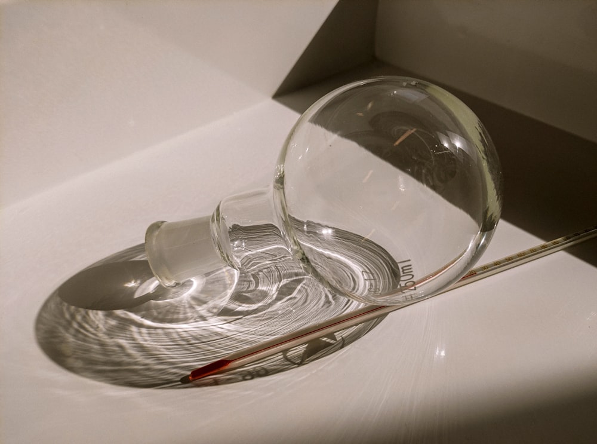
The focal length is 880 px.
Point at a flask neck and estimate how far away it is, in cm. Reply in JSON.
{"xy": [218, 240], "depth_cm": 35.6}
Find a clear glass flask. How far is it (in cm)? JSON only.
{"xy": [358, 198], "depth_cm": 31.5}
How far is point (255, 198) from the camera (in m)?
0.345
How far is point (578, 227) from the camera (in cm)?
39.9
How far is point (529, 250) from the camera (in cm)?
38.2
